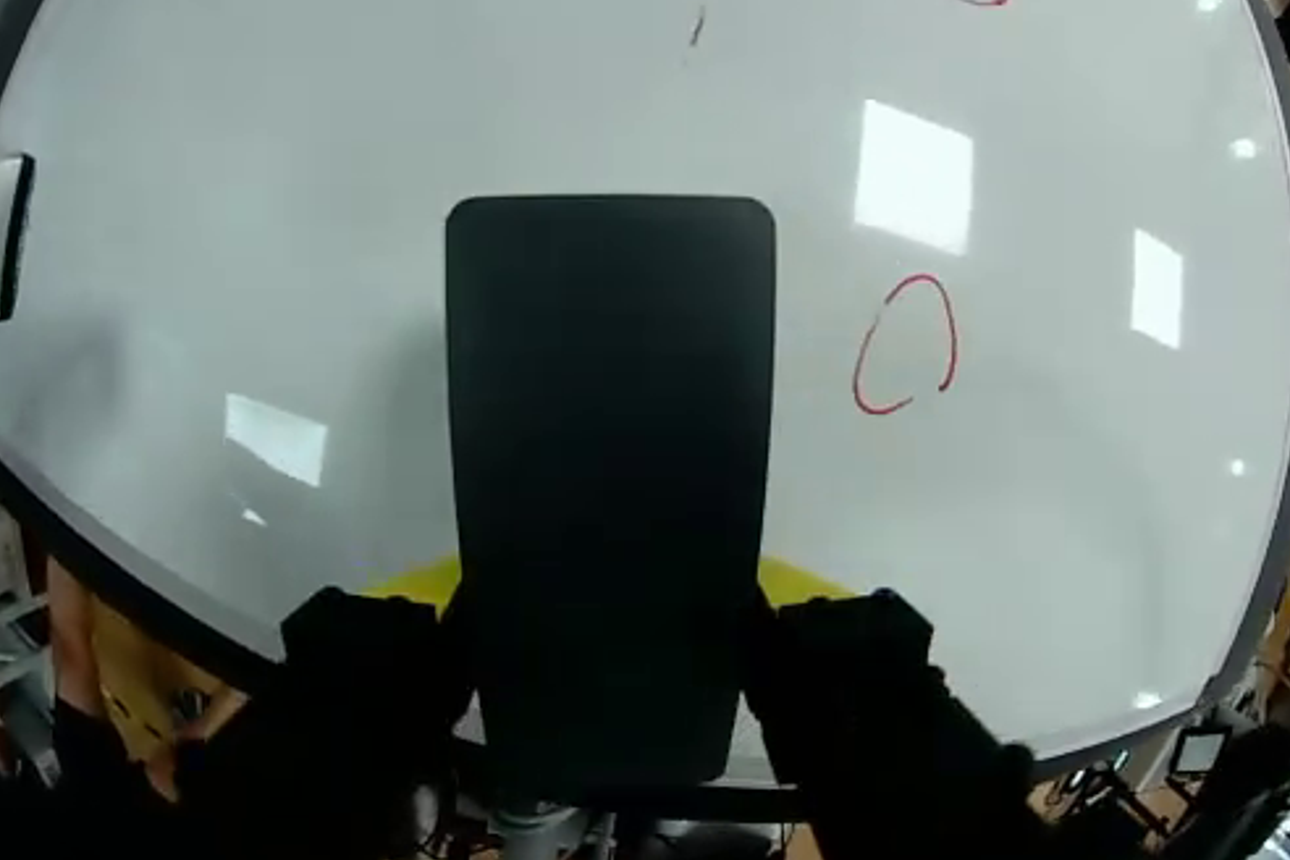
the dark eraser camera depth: 3.2 inches
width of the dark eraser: 1.9 inches
